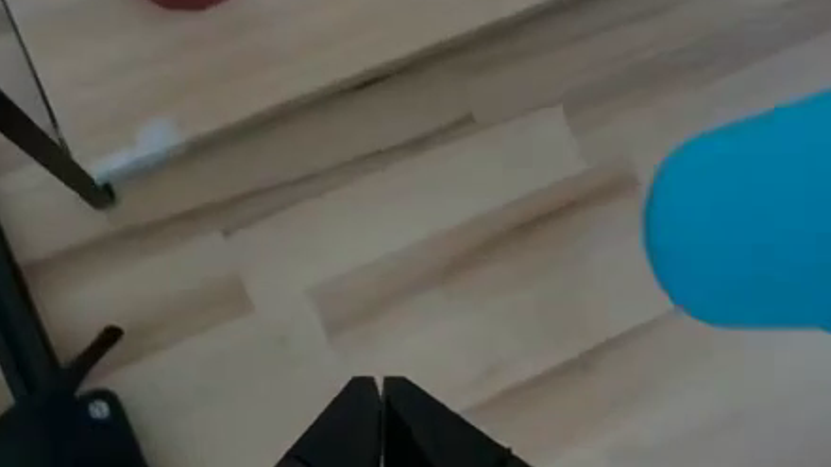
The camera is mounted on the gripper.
Question: Would the blue cup at [784, 212] remain out ahead of the end effector after it moves 4 centimetres forward?
Answer: Yes.

Question: From the hand camera, give the blue cup at [784, 212]'s vertical offset from the gripper centerline.
Answer: Up: 1.6 centimetres.

Question: Which way is the blue cup at [784, 212] from the fingertips, left or right, and how far?
Answer: Right: 13.8 centimetres.

